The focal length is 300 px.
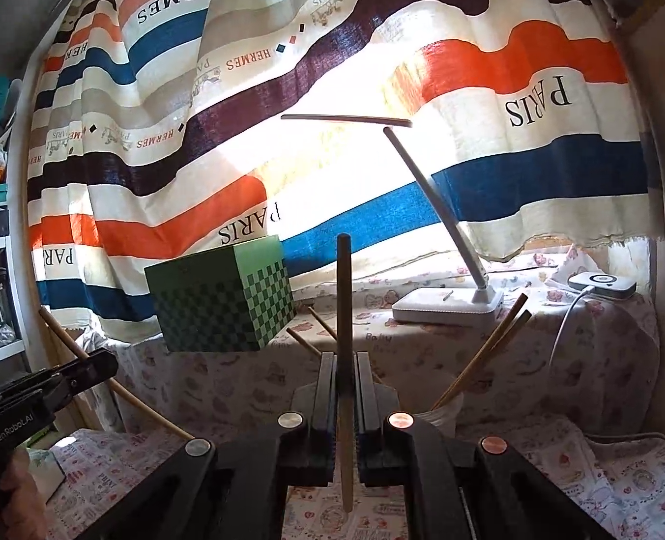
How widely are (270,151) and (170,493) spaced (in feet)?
1.61

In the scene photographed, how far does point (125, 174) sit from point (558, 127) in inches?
25.46

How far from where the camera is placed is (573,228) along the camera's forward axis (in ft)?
0.80

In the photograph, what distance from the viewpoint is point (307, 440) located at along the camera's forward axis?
72 millimetres

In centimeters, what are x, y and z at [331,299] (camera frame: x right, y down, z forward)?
(-0.2, 4.6, 46.5)

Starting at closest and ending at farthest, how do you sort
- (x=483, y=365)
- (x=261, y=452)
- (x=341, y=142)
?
(x=261, y=452) < (x=483, y=365) < (x=341, y=142)

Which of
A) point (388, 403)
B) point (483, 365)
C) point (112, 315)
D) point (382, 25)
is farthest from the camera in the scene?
point (112, 315)

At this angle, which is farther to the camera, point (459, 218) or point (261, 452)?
point (459, 218)

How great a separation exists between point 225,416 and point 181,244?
0.953 ft

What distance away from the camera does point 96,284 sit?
1.484ft

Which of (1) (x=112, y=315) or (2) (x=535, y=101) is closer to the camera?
(2) (x=535, y=101)

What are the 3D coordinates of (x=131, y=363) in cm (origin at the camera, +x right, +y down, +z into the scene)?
(-39.5, 17.7, 47.6)

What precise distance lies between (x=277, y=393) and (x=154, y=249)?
314 millimetres

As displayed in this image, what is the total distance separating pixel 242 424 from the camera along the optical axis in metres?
0.42

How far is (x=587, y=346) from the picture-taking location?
0.26 metres

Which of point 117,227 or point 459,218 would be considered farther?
point 117,227

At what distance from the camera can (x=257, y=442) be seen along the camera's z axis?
0.07 m

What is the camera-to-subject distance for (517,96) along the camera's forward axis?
27.8cm

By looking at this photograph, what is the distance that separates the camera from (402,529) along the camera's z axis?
0.644 ft

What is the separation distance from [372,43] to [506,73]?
17.8 centimetres

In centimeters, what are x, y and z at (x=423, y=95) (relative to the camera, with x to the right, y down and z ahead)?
(9.9, -19.6, 28.6)

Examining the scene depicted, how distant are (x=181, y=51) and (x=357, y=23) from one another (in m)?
0.31

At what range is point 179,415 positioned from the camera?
44.8cm
